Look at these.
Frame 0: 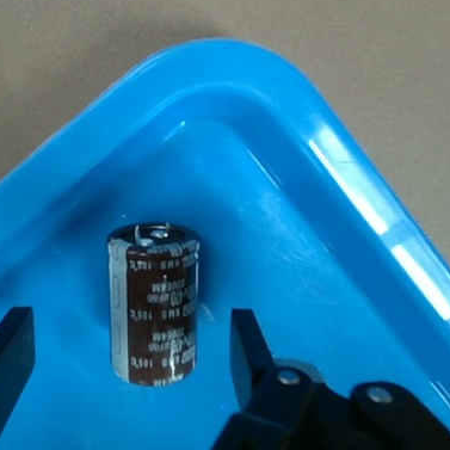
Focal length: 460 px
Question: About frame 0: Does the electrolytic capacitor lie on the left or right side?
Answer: Left

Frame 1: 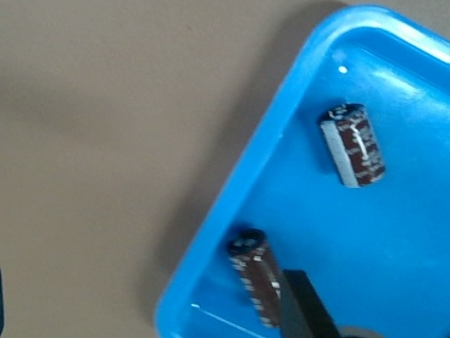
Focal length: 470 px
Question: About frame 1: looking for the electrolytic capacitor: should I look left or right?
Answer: Right

